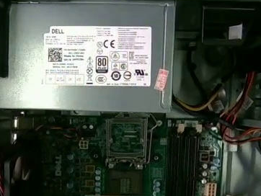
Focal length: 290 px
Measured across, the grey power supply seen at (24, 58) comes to 0.077 meters.
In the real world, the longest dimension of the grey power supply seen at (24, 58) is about 0.120 meters.
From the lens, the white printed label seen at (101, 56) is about 0.207 meters away.
